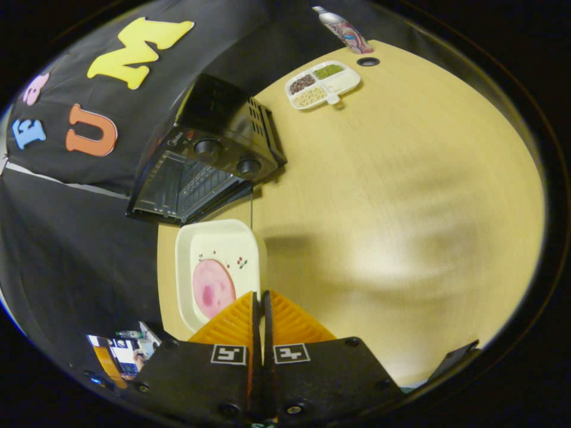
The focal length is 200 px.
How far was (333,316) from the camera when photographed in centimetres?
20.8

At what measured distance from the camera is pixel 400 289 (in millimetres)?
171

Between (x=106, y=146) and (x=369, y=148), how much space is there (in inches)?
34.48

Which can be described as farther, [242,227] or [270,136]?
[270,136]

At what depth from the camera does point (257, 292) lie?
0.426 ft

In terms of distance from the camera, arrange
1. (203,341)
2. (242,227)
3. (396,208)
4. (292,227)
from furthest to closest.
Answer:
(292,227), (396,208), (242,227), (203,341)

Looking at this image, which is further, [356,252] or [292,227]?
[292,227]

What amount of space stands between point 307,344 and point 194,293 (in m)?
0.178

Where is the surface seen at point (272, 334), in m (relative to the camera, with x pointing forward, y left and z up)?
(0.083, 0.004, -0.073)

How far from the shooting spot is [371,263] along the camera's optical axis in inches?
7.97

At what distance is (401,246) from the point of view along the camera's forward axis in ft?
0.607

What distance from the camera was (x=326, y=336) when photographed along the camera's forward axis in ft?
0.262

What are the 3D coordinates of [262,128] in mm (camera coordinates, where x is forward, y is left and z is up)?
(306, 37, 173)

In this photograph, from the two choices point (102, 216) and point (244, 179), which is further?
point (102, 216)

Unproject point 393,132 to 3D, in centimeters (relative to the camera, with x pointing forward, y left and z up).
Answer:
(21.2, -15.6, 12.8)

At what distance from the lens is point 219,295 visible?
0.546ft

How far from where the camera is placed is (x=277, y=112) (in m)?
0.375

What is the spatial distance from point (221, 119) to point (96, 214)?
941 mm

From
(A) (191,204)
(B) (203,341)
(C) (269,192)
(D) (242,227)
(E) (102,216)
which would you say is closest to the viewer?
(B) (203,341)

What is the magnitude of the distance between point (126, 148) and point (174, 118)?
615 mm

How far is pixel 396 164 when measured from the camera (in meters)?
0.206

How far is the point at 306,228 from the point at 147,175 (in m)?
0.274

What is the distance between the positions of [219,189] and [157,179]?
0.758 ft
